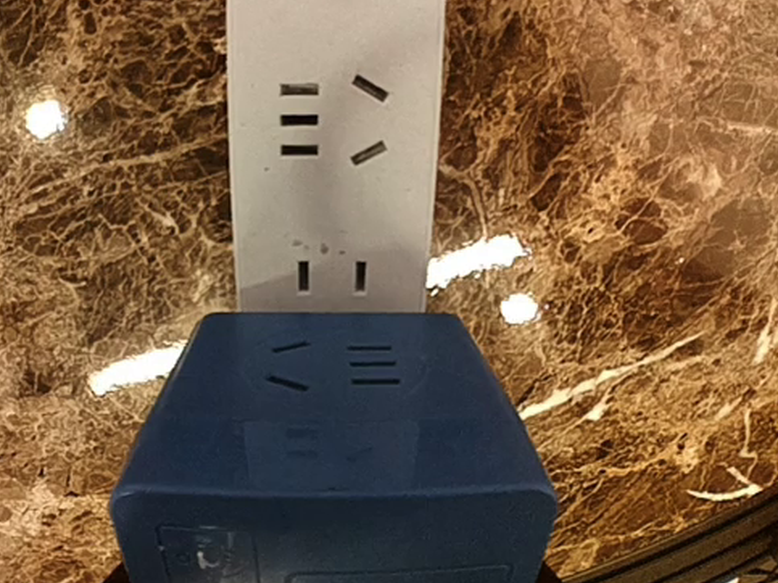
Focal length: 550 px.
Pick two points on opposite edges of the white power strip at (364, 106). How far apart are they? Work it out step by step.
Real size ≈ 4.2 cm
Opposite edges: (231, 106), (438, 106)
Size in pixels = 438 - 231 = 207 px
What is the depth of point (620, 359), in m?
0.169
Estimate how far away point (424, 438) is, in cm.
7.3
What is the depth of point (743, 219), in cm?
14.8
